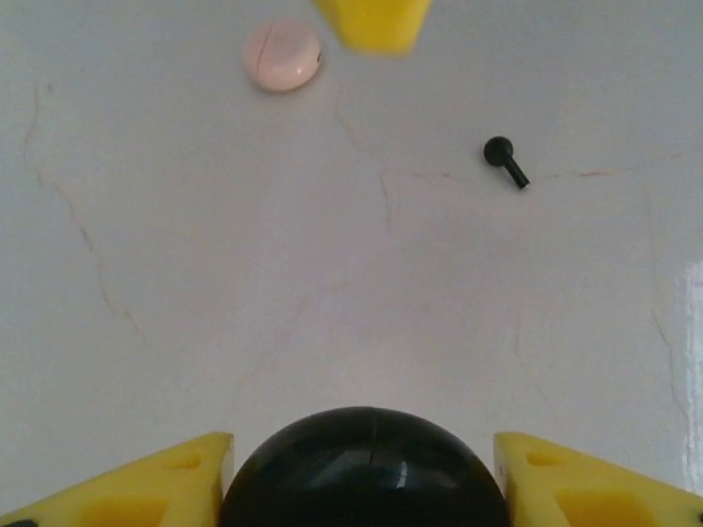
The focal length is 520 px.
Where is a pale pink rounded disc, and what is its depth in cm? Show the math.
Location: (283, 49)
Edge pixels: (243, 54), (320, 54)
Span in the image = 320 − 243 = 77 px
Real span ≈ 4.7 cm
Distance from the camera = focal length × real span ÷ span in the image = 520 × 4.7 ÷ 77 = 31.7 cm
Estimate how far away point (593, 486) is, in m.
0.069
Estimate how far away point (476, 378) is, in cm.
24.2
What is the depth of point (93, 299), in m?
0.289
